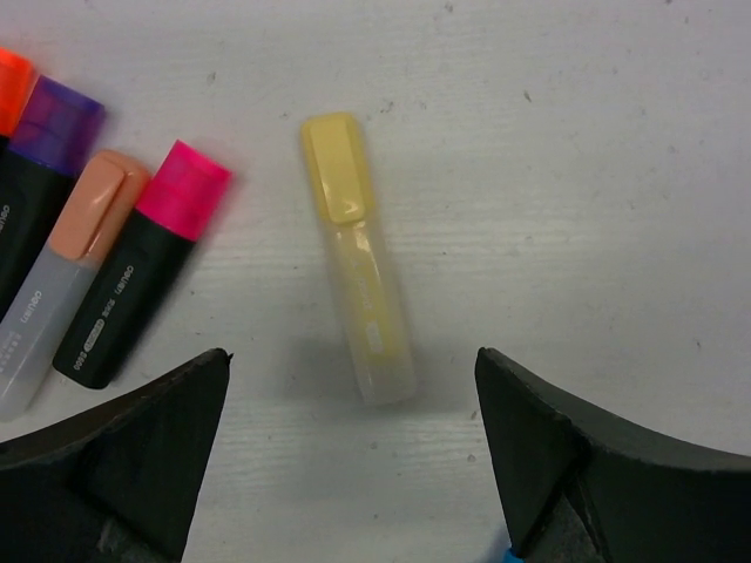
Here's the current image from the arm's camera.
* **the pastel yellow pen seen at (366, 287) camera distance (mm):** 179
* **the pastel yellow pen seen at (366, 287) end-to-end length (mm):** 117
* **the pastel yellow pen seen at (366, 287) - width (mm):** 22
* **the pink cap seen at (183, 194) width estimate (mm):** 25
